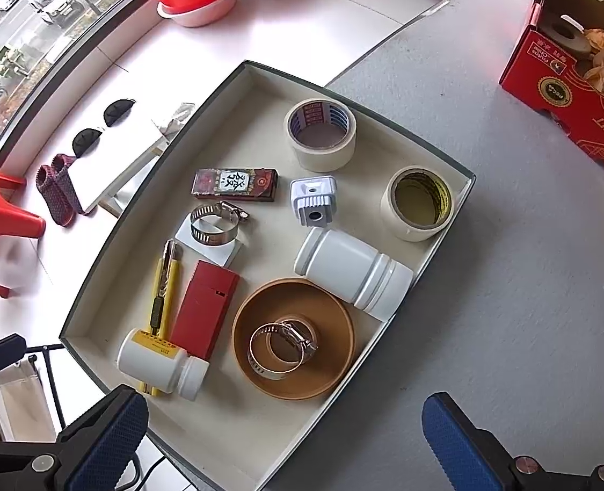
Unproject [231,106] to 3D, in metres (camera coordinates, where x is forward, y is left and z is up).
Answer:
(0.270, 0.060, 0.124)

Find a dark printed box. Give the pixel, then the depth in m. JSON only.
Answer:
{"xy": [235, 184], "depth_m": 0.244}

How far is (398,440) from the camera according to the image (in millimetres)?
205

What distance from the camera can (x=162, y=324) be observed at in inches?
9.12

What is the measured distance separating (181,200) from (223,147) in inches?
2.22

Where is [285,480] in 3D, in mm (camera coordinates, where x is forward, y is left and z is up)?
(208, 10, -178)

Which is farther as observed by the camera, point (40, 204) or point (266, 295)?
point (40, 204)

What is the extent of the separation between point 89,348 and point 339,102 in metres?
0.286

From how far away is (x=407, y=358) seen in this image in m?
0.219

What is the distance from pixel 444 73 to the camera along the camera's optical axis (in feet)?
0.872

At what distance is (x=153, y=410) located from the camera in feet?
0.723

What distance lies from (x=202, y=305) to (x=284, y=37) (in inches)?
41.06

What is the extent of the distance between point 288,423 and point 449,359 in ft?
0.418

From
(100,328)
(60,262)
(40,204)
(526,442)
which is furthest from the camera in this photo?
(40,204)

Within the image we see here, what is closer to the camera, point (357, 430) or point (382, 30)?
point (357, 430)

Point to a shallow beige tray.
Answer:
(291, 442)

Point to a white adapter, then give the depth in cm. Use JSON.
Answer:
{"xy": [315, 200], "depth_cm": 20.1}

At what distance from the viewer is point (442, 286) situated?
227 millimetres

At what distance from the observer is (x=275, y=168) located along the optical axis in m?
0.255

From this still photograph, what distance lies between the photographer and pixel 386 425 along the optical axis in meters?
0.209

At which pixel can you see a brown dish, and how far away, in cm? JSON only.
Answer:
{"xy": [336, 325], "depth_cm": 21.5}
